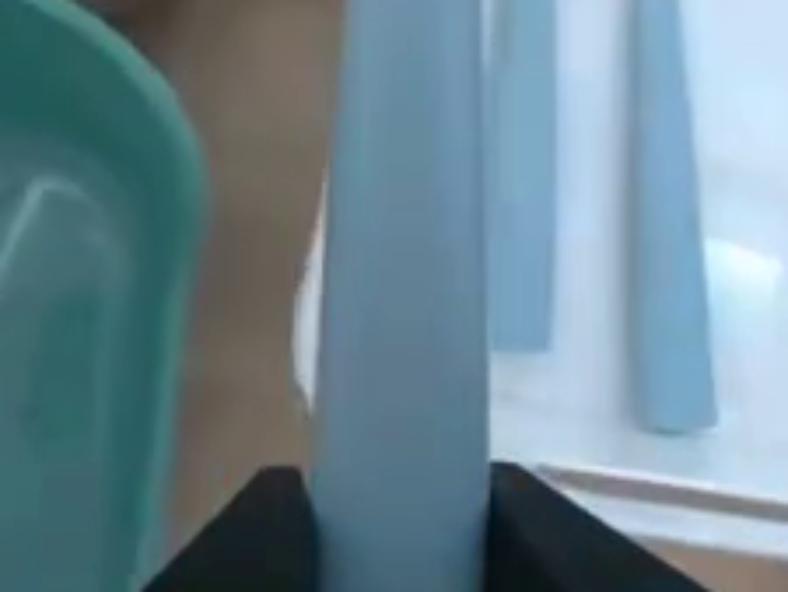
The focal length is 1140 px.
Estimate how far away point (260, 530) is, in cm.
8.9
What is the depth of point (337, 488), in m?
0.093
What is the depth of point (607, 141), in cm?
23.2
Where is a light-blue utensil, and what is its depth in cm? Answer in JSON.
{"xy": [401, 390], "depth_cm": 9.5}
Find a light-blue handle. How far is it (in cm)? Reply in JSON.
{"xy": [674, 373], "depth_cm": 23.1}
